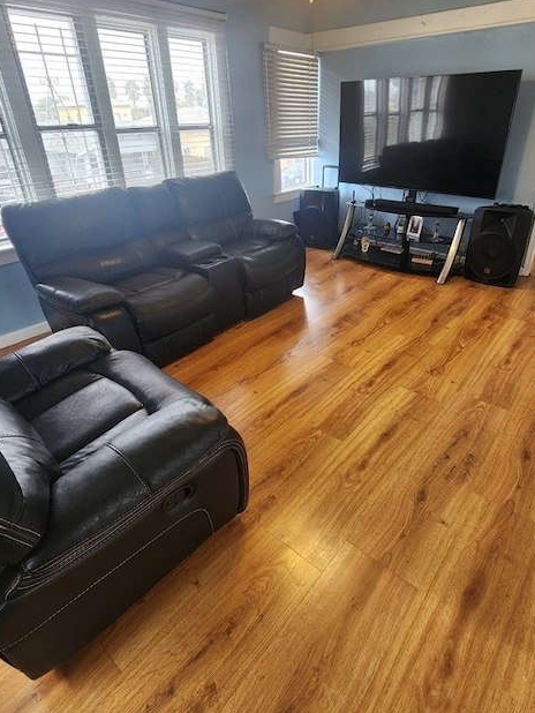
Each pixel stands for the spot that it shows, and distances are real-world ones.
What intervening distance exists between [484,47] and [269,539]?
4.13 meters

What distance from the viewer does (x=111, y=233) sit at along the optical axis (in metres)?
2.73

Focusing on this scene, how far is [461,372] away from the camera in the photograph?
228cm

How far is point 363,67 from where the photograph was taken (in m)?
3.80

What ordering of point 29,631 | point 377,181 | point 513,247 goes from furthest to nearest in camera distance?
point 377,181 > point 513,247 > point 29,631

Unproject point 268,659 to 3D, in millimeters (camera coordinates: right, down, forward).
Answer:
(10, 868, 1196)

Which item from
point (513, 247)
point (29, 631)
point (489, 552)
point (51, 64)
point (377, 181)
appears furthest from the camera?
point (377, 181)

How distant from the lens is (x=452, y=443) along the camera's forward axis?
1823 millimetres

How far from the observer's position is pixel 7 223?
2.35 metres

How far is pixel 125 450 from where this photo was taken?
115 centimetres

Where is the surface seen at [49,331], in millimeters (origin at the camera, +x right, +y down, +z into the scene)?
(-1660, -213, 3096)

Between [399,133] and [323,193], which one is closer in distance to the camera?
[399,133]

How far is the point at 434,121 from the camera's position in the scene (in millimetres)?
3193

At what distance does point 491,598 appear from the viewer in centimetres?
127

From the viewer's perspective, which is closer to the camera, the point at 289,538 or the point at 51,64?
the point at 289,538

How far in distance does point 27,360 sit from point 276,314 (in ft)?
5.91

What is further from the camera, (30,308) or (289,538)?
(30,308)

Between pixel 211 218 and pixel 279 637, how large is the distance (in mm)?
2875

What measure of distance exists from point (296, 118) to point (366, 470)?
159 inches

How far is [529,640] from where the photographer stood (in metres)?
1.17

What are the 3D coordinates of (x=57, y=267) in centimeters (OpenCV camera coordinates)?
(-130, -57, 248)

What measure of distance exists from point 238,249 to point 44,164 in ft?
4.76

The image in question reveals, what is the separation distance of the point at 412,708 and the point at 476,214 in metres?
3.35
